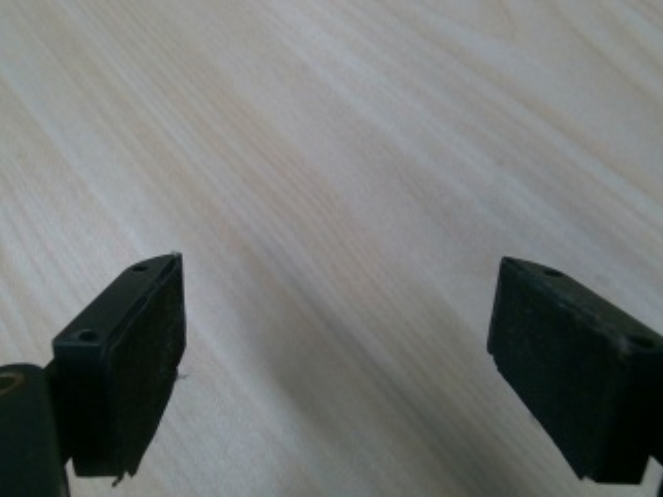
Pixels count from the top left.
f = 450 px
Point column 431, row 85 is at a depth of 0.140 meters.
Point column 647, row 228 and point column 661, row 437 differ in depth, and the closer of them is point column 661, row 437.
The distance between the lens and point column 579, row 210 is 0.132 meters.
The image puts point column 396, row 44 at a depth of 0.143 meters.
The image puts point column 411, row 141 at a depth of 0.138 meters.
